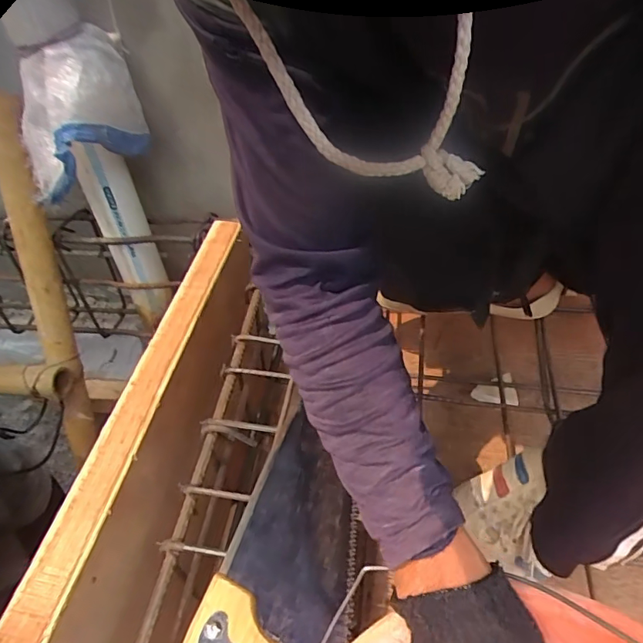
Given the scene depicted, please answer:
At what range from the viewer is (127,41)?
751 millimetres

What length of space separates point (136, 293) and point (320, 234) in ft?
2.32

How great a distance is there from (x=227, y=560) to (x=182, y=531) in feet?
0.23

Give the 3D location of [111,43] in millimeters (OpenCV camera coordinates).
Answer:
(-315, -417, 721)

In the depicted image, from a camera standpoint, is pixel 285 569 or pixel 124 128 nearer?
pixel 285 569

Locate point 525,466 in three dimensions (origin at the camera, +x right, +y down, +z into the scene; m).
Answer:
(0.176, 0.125, 0.414)

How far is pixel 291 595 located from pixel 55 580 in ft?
0.63

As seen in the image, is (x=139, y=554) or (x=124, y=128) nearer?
(x=139, y=554)

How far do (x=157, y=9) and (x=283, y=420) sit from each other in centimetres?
66.5

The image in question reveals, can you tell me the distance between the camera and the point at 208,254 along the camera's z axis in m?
0.68

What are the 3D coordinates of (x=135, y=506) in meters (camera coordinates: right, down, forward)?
(-0.180, 0.179, 0.465)

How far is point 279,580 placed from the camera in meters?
0.40

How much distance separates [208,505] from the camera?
0.57m

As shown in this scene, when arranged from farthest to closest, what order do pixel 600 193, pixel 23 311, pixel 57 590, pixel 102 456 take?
pixel 23 311, pixel 102 456, pixel 57 590, pixel 600 193

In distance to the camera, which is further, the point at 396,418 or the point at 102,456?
the point at 102,456

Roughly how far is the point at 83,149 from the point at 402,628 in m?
0.76

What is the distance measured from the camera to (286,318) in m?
0.34

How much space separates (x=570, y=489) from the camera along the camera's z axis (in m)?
0.34

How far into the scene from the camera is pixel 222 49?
0.28m

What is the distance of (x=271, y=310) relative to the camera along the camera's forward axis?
35.4 cm

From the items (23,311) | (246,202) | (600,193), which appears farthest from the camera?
(23,311)

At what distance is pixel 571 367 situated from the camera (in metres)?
0.69

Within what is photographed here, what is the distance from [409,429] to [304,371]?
0.08 metres
